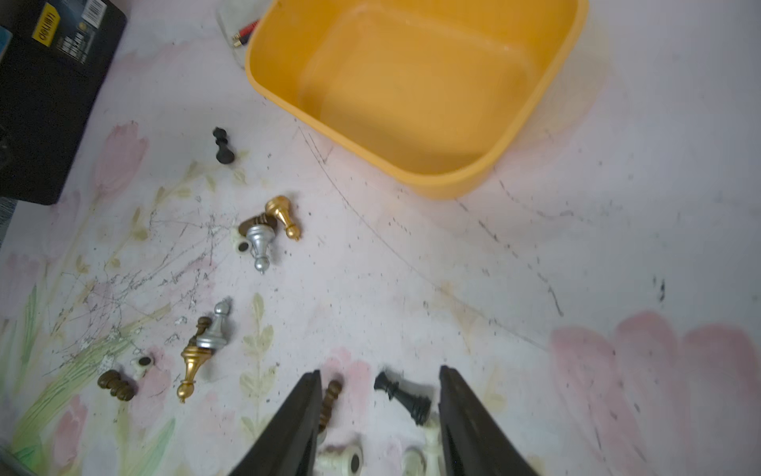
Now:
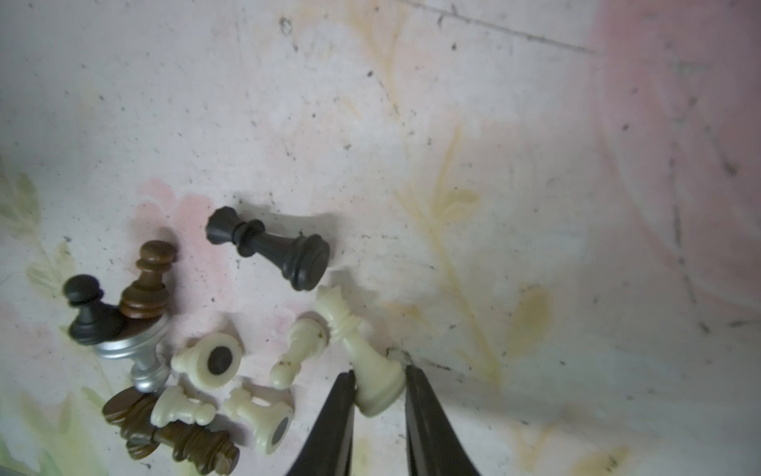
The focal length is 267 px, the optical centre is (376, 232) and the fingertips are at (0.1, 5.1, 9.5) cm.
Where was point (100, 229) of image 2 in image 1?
[300, 364]
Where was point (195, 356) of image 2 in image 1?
[346, 458]
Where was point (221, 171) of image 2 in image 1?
[380, 353]
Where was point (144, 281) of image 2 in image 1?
[326, 402]
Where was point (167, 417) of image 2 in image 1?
out of view
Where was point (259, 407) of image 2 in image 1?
out of view
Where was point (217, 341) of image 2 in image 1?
[354, 451]
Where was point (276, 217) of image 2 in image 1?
[403, 381]
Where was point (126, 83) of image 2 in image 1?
[345, 303]
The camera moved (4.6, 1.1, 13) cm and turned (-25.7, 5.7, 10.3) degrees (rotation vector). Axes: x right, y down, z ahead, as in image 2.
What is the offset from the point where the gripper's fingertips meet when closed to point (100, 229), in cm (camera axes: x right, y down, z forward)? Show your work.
Match in image 1: (300, 364)
Lens distortion: small
Corrected for the turn = (300, 364) rotated by (25.7, -5.7, -10.3) degrees = (293, 249)
Shift in x = 293 - 100 = 193 px
Pixels from centre = 293 - 376 = -83 px
Depth = (focal length · move right - pixels from centre · move ahead) / shift = (267 · 4.6 - (-83) · 13) / 193 = (1228.2 - (-1079)) / 193 = 2307.2 / 193 = 12.0 cm
Right of the camera = (x - centre x) · depth / focal length = (100 - 376) · 12.0 / 267 = -12.4 cm
Down from the camera = (y - centre y) · depth / focal length = (229 - 232) · 12.0 / 267 = -0.1 cm
From the fingertips = (right, down, depth) - fingertips = (-12.4, -0.1, 12.0) - (0.1, 5.1, 9.5) = (-12.5, -5.2, 2.5) cm
Is that point where the fingertips would close? no
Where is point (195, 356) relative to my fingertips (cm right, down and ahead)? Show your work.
Match in image 1: (346, 458)
Lens distortion: small
Corrected for the turn = (346, 458) rotated by (25.7, -5.7, -10.3) degrees = (351, 306)
Shift in x = 351 - 195 = 156 px
Pixels from centre = 351 - 376 = -25 px
Depth = (focal length · move right - pixels from centre · move ahead) / shift = (267 · 4.6 - (-25) · 13) / 156 = (1228.2 - (-325)) / 156 = 1553.2 / 156 = 10.0 cm
Right of the camera ≈ -6.8 cm
Down from the camera ≈ 4.3 cm
From the fingertips = (right, down, depth) - fingertips = (-6.8, 4.3, 10.0) - (0.1, 5.1, 9.5) = (-6.9, -0.8, 0.5) cm
Is that point where the fingertips would close? no
